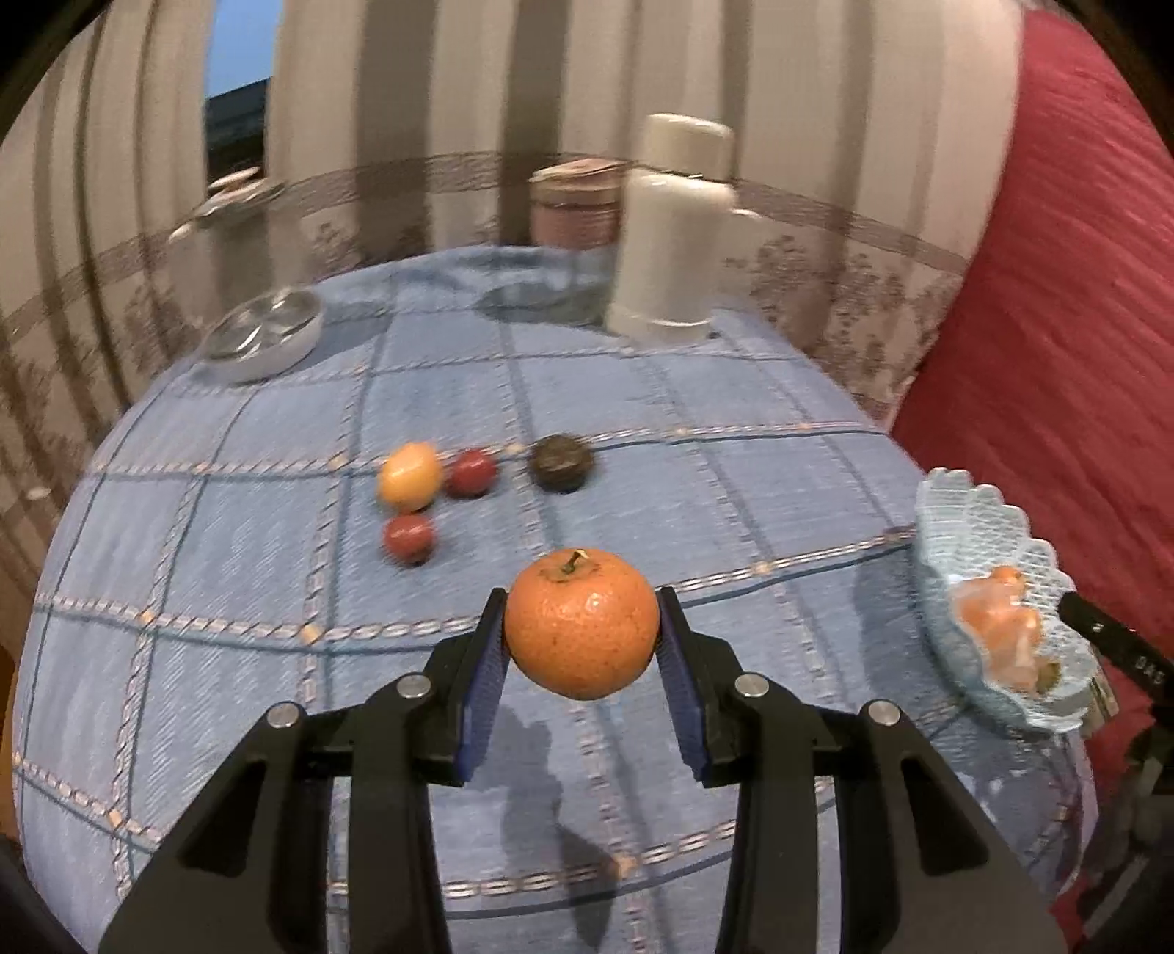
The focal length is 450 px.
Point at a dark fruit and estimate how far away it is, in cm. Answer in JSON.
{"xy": [560, 461], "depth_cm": 27.9}
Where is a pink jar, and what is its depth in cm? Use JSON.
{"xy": [575, 206], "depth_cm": 37.0}
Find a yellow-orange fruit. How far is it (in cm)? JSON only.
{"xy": [409, 476], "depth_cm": 24.5}
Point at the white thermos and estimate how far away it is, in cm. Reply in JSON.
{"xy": [679, 235], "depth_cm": 37.8}
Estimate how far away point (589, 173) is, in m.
0.348
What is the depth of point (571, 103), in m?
0.417
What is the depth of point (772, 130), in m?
0.488
